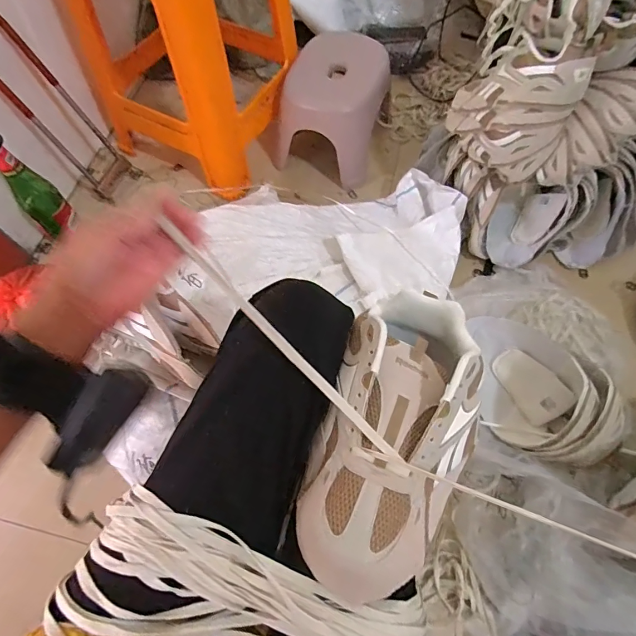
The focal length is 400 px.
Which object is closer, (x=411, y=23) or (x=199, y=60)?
(x=199, y=60)

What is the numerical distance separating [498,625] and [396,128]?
1.040 metres

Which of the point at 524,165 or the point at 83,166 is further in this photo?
the point at 83,166

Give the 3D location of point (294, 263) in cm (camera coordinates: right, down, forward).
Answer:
(-4.4, -10.5, 77.1)

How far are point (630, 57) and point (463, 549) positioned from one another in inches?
33.80

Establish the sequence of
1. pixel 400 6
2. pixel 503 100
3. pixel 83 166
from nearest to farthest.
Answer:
1. pixel 503 100
2. pixel 83 166
3. pixel 400 6

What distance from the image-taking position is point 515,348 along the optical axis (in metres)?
0.711

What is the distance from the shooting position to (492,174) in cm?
81.3

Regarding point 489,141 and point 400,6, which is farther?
point 400,6

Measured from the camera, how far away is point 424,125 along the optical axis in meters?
1.041

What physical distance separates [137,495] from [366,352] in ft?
0.742

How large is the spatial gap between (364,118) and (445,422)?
750 millimetres

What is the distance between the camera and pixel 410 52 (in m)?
1.086

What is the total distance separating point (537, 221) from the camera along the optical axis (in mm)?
846

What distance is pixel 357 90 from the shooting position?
84.7 cm

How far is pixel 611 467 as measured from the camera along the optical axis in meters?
0.632

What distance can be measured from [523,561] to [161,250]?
651mm

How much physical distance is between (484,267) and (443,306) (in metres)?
0.524

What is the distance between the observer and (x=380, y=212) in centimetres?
90.8

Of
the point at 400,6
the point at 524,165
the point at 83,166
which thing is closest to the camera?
the point at 524,165

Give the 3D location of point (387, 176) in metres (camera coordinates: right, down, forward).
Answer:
(0.168, -0.339, 0.968)

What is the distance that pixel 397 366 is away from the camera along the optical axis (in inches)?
14.37

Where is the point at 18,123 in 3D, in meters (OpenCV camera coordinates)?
(-0.598, -0.389, 0.806)
